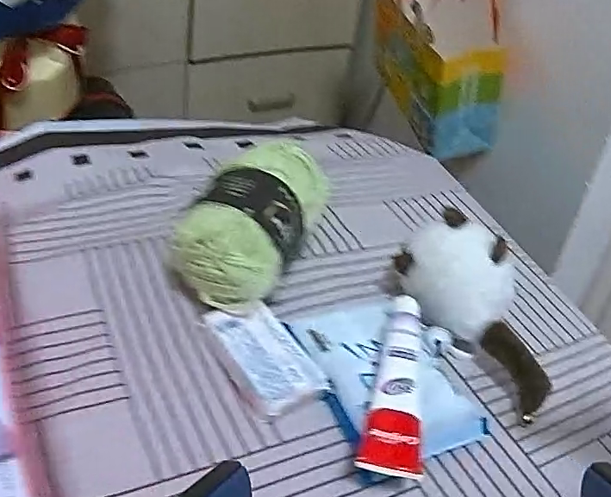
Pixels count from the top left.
(1) does the camera sit more than 10 centimetres from the blue packet seen at (446, 412)
(Y/N)
Solution: Y
(2) does the camera sit more than 20 centimetres from the red-and-white tube seen at (395, 394)
(Y/N)
Solution: Y
(3) does the camera sit more than 62 centimetres from the colourful paper bag seen at (446, 75)
(Y/N)
Solution: Y
(4) does the camera sit more than 80 centimetres from the spot at (148, 54)
(Y/N)
Solution: Y
(5) does the camera sit more than 60 centimetres from the spot at (336, 82)
(Y/N)
Solution: Y
(6) does the camera sit more than 20 centimetres from the green yarn ball seen at (248, 222)
(Y/N)
Solution: Y
(7) Is the spot at (246, 136) farther from the camera than the white packet seen at (265, 364)? (Y/N)
Solution: Y
